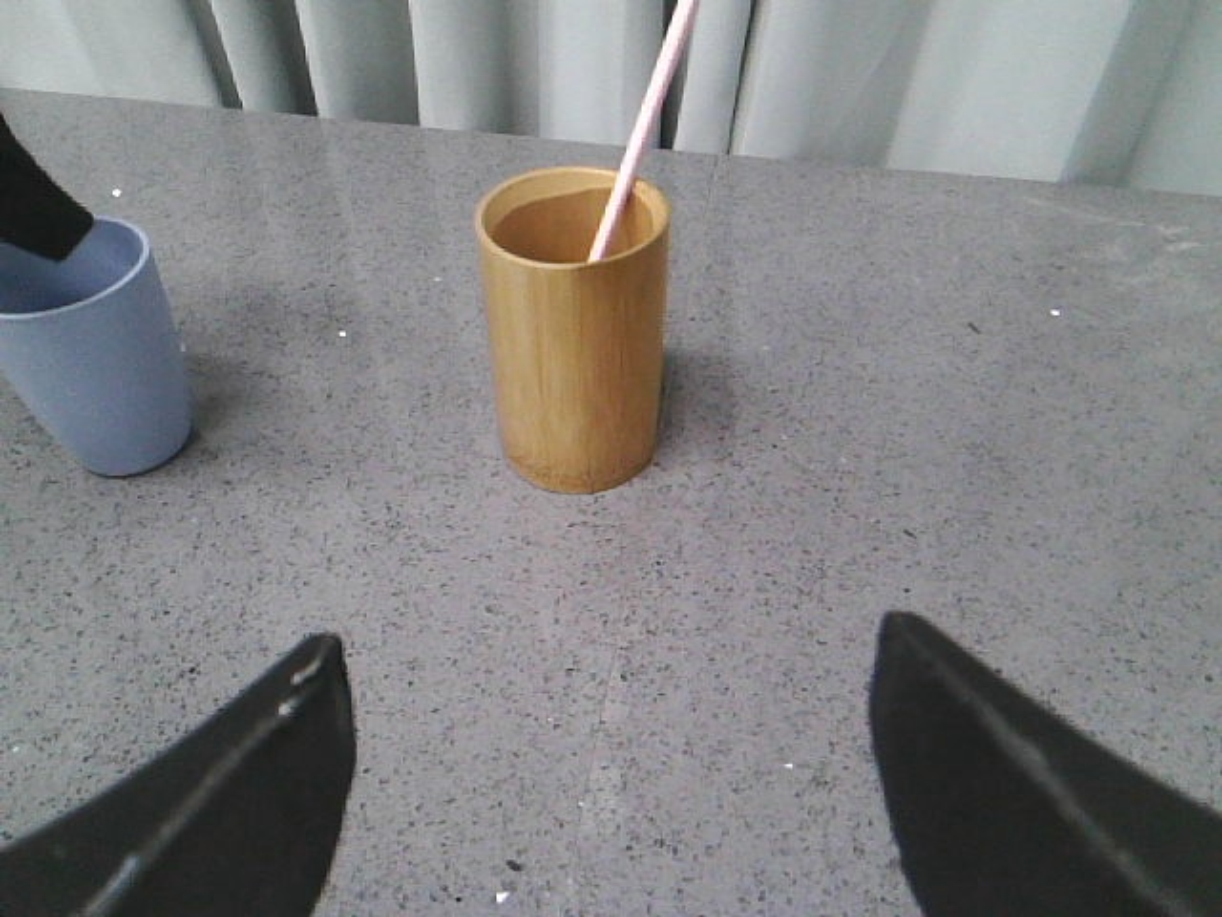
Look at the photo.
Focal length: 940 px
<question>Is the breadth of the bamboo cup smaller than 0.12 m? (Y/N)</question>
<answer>Y</answer>
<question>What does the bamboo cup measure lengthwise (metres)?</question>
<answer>0.146</answer>
